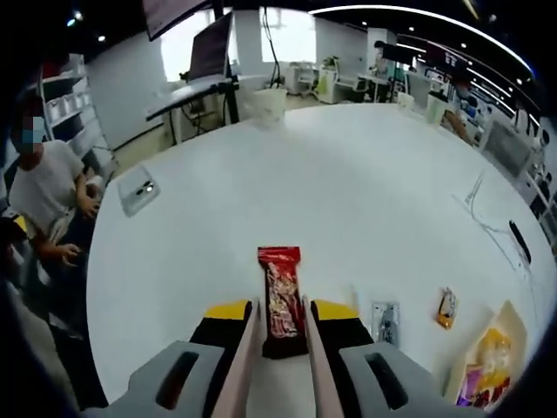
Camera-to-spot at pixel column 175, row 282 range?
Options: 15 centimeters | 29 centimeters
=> 15 centimeters
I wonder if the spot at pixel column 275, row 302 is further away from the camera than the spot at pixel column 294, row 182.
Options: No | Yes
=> No
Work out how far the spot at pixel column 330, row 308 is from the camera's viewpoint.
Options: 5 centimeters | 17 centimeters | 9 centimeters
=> 9 centimeters
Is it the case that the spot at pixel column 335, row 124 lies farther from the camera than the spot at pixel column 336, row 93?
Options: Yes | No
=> No
